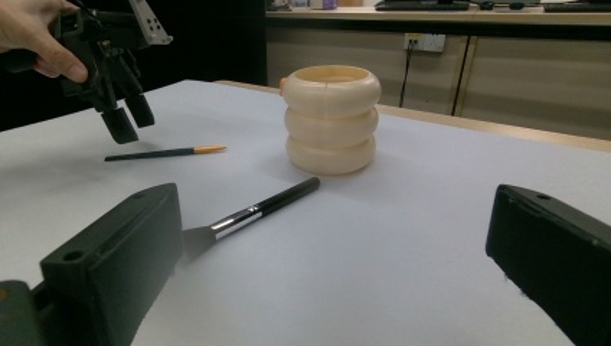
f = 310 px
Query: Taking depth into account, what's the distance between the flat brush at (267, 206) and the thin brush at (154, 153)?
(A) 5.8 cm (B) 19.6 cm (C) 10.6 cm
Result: B
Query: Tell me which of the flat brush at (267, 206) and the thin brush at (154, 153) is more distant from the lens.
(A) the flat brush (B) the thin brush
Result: B
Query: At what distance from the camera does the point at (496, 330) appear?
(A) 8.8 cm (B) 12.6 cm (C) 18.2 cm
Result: C
